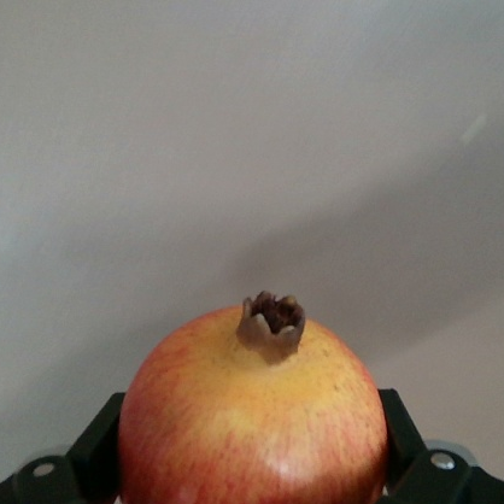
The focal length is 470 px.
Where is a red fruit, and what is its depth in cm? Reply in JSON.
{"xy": [252, 418], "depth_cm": 10.4}
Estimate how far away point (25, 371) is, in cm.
22.0
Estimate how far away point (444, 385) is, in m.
0.238
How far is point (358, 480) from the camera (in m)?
0.107
